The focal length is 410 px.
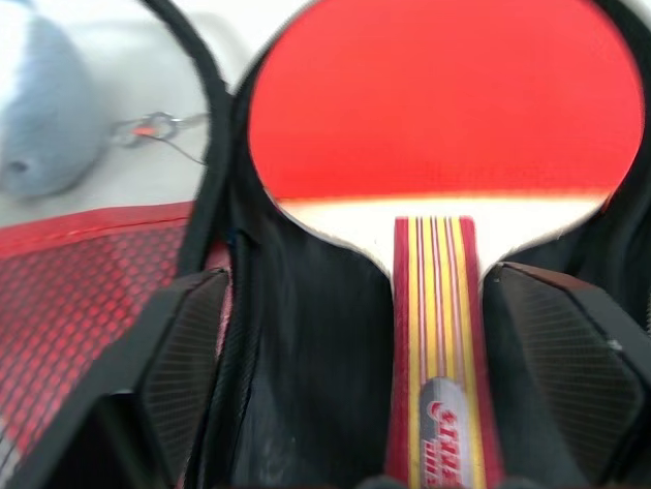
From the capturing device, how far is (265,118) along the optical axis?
6.17 inches

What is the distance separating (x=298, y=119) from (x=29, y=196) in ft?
0.424

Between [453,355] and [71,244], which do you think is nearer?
[453,355]

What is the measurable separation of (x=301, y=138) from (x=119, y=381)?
0.113m

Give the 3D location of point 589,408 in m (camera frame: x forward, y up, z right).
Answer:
(0.071, -0.028, 0.046)

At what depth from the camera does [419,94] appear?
6.05 inches

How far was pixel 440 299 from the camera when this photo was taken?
4.59 inches

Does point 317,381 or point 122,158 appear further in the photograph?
point 122,158

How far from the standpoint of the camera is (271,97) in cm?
16.0

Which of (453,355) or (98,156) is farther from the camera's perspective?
(98,156)

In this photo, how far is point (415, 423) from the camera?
0.336 feet

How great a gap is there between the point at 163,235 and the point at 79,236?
0.115ft

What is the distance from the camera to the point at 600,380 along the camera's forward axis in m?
0.068

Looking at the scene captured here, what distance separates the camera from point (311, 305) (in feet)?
0.428

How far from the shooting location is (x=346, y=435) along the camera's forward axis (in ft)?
0.363

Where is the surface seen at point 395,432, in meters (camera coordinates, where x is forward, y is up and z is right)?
(0.104, -0.048, 0.018)
